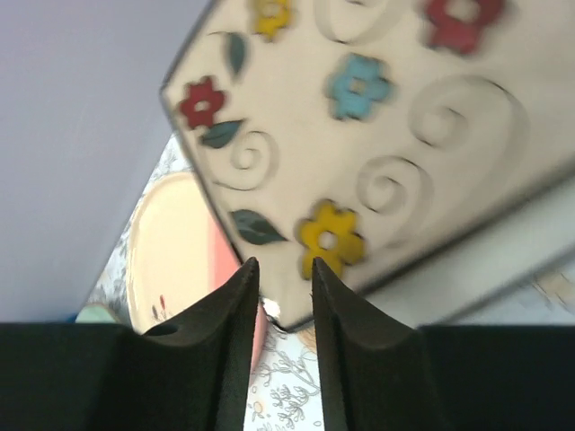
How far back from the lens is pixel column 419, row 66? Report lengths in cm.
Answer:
It's 17.1 cm away.
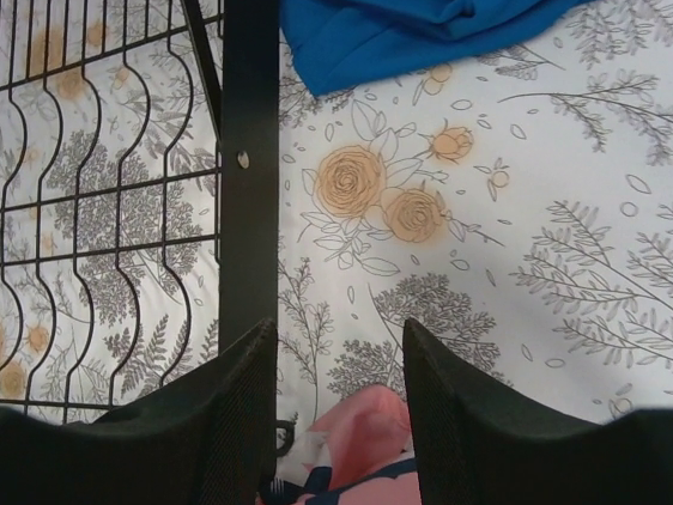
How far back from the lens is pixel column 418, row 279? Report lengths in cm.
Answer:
It's 22.9 cm away.
